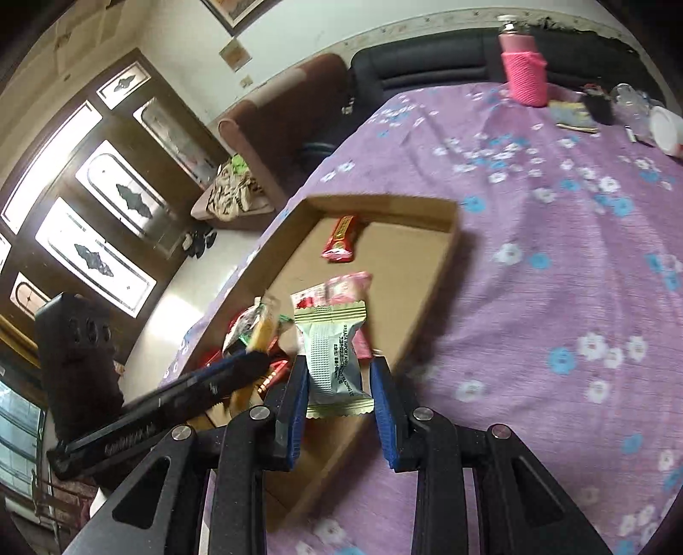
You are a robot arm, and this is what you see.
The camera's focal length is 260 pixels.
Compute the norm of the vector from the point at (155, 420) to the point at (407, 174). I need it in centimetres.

35.3 cm

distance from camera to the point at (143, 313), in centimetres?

245.1 cm

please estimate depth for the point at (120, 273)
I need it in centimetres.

214.3 cm

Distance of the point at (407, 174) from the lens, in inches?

12.2 in

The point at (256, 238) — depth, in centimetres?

203.4 cm

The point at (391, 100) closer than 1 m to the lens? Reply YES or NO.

YES

